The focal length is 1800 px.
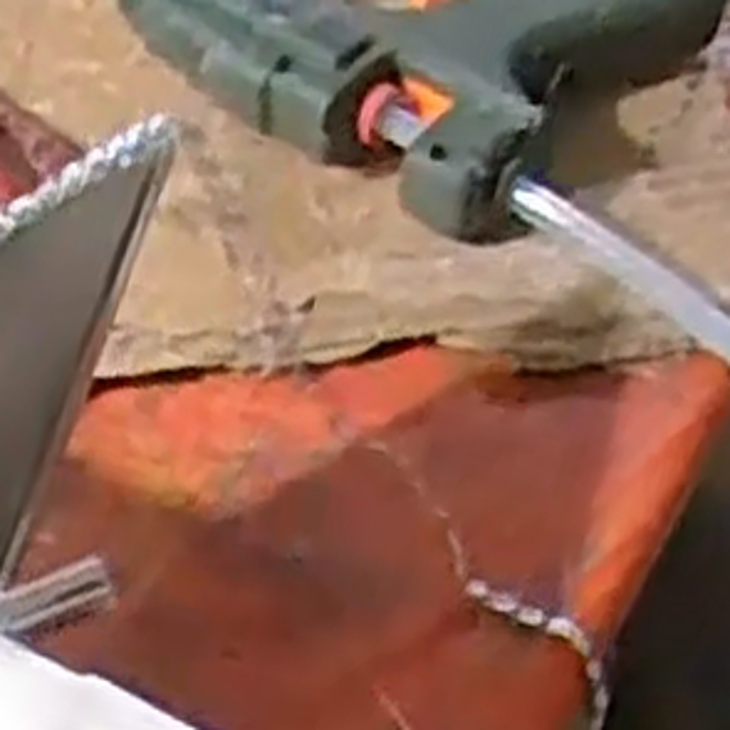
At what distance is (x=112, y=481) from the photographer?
0.354 m

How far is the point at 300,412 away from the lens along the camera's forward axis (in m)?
0.370

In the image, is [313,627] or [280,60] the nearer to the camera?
[313,627]

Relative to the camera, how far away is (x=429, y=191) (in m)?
0.391

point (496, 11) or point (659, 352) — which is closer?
point (659, 352)

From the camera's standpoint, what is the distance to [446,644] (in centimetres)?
32.7

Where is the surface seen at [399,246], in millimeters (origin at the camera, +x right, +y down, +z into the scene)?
(8, -26, 395)

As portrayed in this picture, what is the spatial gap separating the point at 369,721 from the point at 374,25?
0.163m

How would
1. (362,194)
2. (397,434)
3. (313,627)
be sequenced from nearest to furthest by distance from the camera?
(313,627) < (397,434) < (362,194)

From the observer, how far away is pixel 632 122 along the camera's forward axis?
0.433 meters

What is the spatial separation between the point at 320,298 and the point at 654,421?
0.245 feet

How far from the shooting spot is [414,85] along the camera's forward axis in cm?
40.1

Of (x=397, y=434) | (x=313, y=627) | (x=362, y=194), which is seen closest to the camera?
(x=313, y=627)

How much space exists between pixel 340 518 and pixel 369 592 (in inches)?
0.70

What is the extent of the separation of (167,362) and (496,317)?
70mm

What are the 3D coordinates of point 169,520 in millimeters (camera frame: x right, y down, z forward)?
(-38, 30, 346)

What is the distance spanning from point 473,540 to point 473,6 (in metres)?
0.141

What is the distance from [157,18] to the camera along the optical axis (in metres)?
0.423

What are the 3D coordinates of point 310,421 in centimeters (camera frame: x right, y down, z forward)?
(-1.1, 1.2, 37.0)

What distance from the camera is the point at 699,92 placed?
0.447 metres

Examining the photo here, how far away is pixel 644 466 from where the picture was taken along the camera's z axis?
0.357 metres
